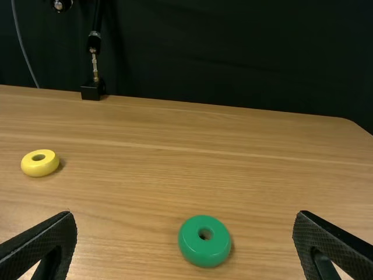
Prompt: pixel 152,148 further from lens than pixel 275,64
Response: No.

Prompt: Please determine how far apart pixel 152,148 and pixel 213,91 are. Round it.
Response: Roughly 0.35 meters.

Prompt: What is the direct line distance between pixel 255,156 and pixel 330,149? Round it.
Response: Roughly 0.18 meters.

Prompt: pixel 351,70 or pixel 330,149 nearer to camera
Response: Pixel 330,149.

Prompt: How far away does pixel 213,91 sit from the point where this was shot? Round it.
Response: Roughly 0.69 meters.

Prompt: Give me the range from the camera to pixel 255,156. Round it.
Response: Roughly 0.42 meters.

Prompt: Please compute the straight-line distance between pixel 275,64 and pixel 88,217. Round it.
Response: Roughly 0.60 meters.

